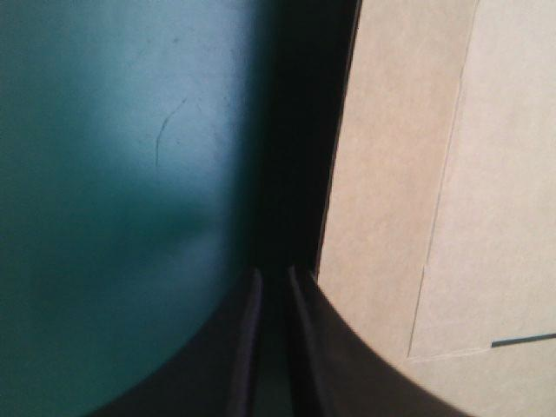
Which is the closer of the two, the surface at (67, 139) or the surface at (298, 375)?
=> surface at (298, 375)
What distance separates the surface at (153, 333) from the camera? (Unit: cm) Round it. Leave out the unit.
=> 16
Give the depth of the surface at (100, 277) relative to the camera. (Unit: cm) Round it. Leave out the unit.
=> 15
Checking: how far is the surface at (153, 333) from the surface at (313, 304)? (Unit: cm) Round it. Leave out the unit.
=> 9
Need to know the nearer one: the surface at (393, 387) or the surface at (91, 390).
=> surface at (393, 387)
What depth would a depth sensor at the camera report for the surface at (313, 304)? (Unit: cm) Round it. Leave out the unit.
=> 9
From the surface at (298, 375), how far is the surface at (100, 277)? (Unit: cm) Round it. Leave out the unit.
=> 9
